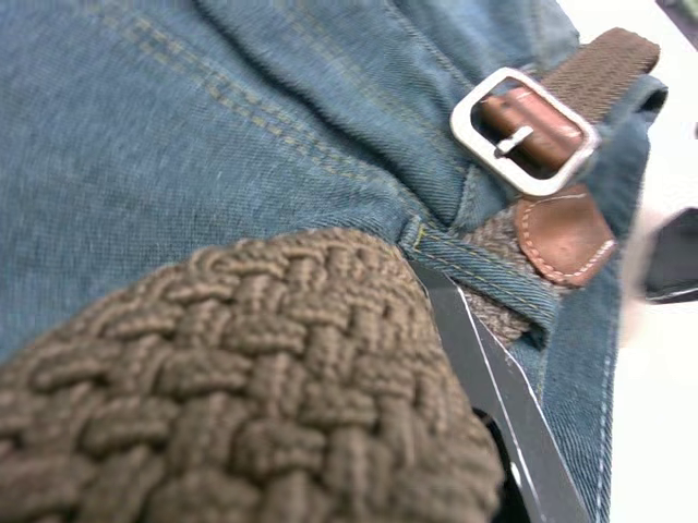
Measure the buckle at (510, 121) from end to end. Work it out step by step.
Real size ≈ 3.7 cm
Opposite edges: (471, 90), (574, 173)
Apparent size = √((574 - 471)² + (173 - 90)²) = 132 px
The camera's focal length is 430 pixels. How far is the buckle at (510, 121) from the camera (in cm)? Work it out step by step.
Depth = focal length × real size / apparent size = 430 × 3.7 / 132 = 12.1 cm
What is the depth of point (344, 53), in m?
0.119
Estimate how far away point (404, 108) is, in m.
0.119
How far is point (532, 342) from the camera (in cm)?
10.6
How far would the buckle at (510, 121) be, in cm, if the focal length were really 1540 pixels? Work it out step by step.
Depth = focal length × real size / apparent size = 1540 × 3.7 / 132 = 43.2 cm
